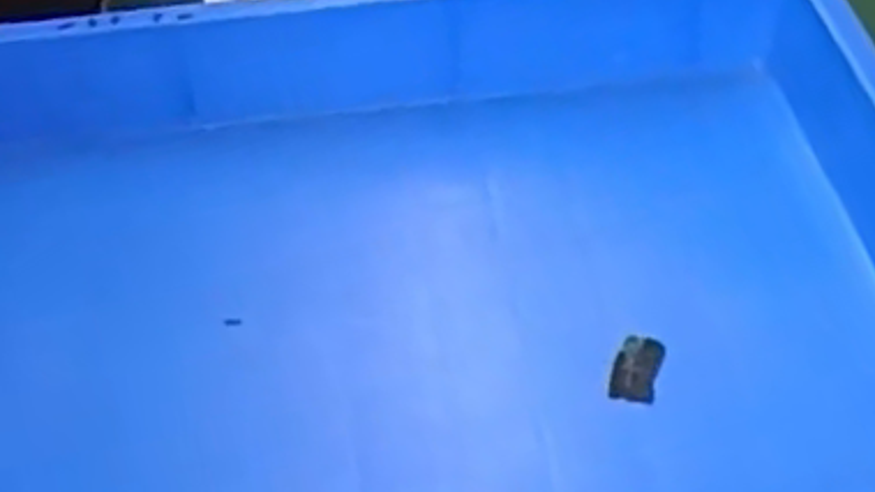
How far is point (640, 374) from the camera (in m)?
0.624
